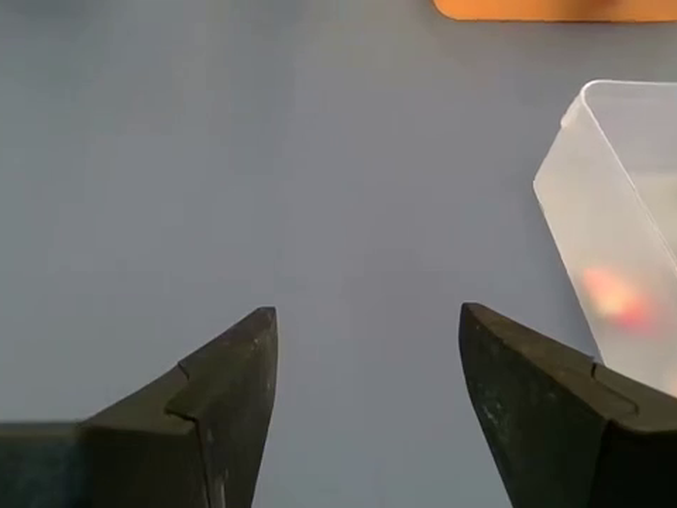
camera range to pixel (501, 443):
3.4 inches.
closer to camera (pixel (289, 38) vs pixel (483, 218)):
Pixel (483, 218).
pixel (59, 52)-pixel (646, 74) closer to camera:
Pixel (59, 52).
